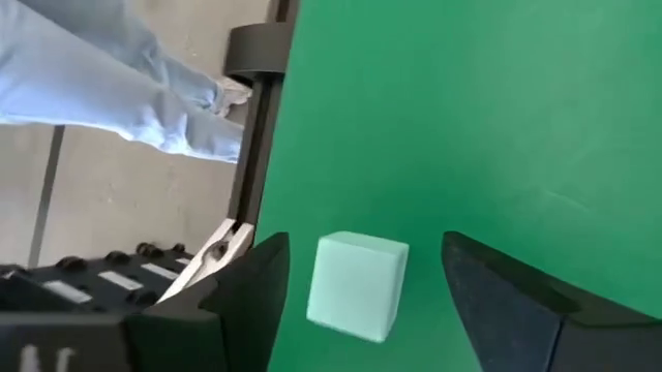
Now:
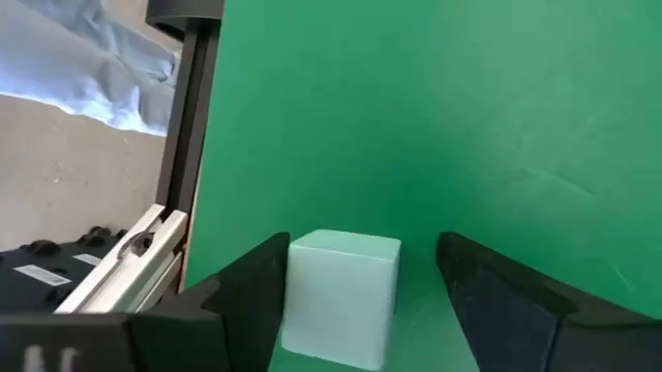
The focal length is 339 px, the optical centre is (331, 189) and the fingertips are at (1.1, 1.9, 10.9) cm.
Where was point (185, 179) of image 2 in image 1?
[252, 199]
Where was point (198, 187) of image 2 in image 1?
[261, 205]
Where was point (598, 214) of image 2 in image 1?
[596, 227]
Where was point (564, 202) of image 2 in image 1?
[565, 216]
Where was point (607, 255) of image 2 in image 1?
[606, 263]
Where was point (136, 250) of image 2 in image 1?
[214, 256]
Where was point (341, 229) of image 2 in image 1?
[362, 233]
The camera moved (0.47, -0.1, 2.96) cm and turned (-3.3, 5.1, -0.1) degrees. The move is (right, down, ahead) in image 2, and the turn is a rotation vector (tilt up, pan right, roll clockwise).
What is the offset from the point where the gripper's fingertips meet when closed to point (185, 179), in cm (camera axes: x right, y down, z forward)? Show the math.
In image 1: (252, 199)
Lens distortion: small
With the camera's turn undone = (252, 199) rotated by (3.3, -5.1, 0.1) degrees = (219, 179)
Shift in x = 219 - 185 = 34 px
Pixels from centre = 219 - 331 = -112 px
Depth = (focal length * move right - pixels from centre * move ahead) / shift = (339 * 0.47 - (-112) * 2.96) / 34 = (159.33 - (-331.52)) / 34 = 490.85 / 34 = 14.4 cm
Right of the camera = (x - centre x) * depth / focal length = (185 - 331) * 14.4 / 339 = -6.2 cm
Down from the camera = (y - centre y) * depth / focal length = (179 - 189) * 14.4 / 339 = -0.4 cm
Offset = (right, down, depth) - fingertips = (-6.2, -0.4, 14.4) - (1.1, 1.9, 10.9) = (-7.3, -2.3, 3.5) cm
Between the fingers? no
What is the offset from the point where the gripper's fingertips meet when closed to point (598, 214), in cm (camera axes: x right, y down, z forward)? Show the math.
In image 1: (596, 227)
Lens distortion: small
With the camera's turn undone = (596, 227) rotated by (3.3, -5.1, 0.1) degrees = (549, 206)
Shift in x = 549 - 598 = -49 px
Pixels from centre = 549 - 331 = 218 px
Depth = (focal length * move right - pixels from centre * move ahead) / shift = (339 * 0.47 - 218 * 2.96) / (-49) = (159.33 - 645.28) / (-49) = -485.95 / (-49) = 9.9 cm
Right of the camera = (x - centre x) * depth / focal length = (598 - 331) * 9.9 / 339 = 7.8 cm
Down from the camera = (y - centre y) * depth / focal length = (214 - 189) * 9.9 / 339 = 0.7 cm
Offset = (right, down, depth) - fingertips = (7.8, 0.7, 9.9) - (1.1, 1.9, 10.9) = (6.7, -1.2, -1.0) cm
Between the fingers? no
